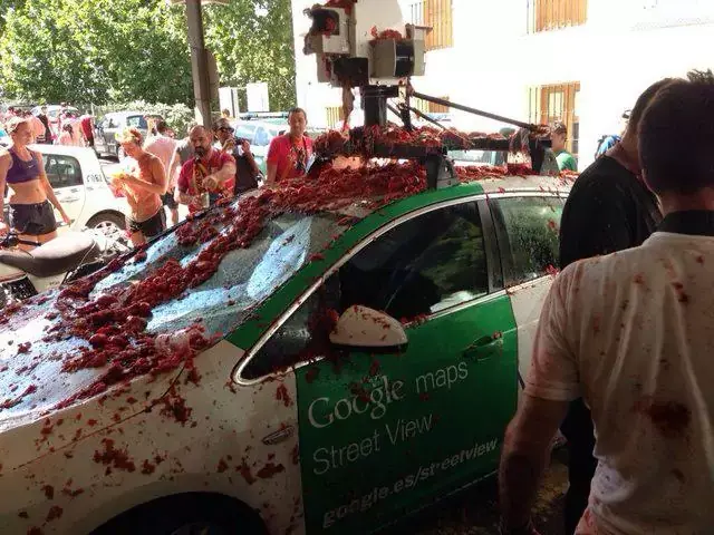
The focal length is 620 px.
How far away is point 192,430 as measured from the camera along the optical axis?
6.96ft

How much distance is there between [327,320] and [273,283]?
0.28 m

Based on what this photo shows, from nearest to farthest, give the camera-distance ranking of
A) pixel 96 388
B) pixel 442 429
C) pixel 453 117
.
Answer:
pixel 96 388 < pixel 442 429 < pixel 453 117

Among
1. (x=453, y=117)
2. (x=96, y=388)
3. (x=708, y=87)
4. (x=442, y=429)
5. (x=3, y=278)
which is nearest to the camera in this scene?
(x=708, y=87)

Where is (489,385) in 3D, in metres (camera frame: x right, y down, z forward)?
(0.59, 0.52, 2.77)

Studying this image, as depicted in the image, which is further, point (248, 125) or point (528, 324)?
point (248, 125)

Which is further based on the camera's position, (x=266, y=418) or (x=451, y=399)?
(x=451, y=399)

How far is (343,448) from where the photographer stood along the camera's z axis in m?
2.38

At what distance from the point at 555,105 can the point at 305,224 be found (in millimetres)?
13267

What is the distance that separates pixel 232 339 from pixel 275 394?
0.26 m

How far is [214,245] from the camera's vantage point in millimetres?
3061

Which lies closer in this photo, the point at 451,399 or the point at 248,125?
the point at 451,399

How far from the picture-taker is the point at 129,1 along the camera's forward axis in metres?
30.4

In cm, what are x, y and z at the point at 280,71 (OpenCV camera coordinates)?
(-382, -978, 3103)

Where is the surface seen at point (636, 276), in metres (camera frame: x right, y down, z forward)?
(0.56, 0.02, 1.25)

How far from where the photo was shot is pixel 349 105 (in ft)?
11.6

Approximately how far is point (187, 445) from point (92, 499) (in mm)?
328

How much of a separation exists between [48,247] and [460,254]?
328 cm

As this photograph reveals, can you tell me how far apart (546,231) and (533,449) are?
77.8 inches

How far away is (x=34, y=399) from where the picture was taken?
2.18 meters

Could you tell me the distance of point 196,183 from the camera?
6.19 meters

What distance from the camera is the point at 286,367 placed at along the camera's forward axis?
2309 millimetres

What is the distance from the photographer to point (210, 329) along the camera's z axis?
7.84 ft
